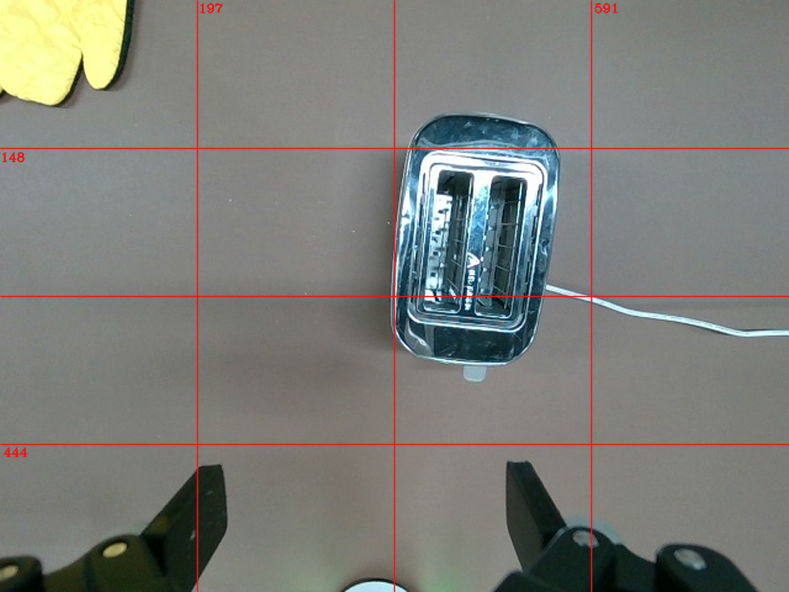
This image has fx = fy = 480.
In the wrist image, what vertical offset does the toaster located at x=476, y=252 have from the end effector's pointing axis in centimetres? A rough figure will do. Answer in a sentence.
Measured in the wrist cam image, the toaster located at x=476, y=252's vertical distance from the end effector's aim line is 7 centimetres up.
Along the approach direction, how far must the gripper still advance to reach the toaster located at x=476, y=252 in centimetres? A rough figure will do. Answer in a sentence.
The remaining forward travel before the fingers are even with the toaster located at x=476, y=252 is 32 centimetres.
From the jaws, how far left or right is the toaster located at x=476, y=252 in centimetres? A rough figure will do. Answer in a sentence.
The left-right offset of the toaster located at x=476, y=252 with respect to the end effector is 9 centimetres to the right.
